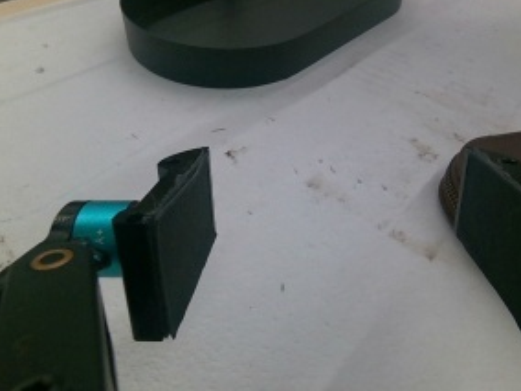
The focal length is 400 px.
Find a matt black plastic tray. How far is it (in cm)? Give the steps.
Position in the image: (237, 15)
Edges: (125, 19), (384, 19)
Apparent size = 384 − 125 = 259 px
Actual size ≈ 21.9 cm
Depth = focal length × actual size / apparent size = 400 × 21.9 / 259 = 33.8 cm
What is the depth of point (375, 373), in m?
0.151
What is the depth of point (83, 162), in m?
0.214
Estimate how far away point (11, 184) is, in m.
0.199
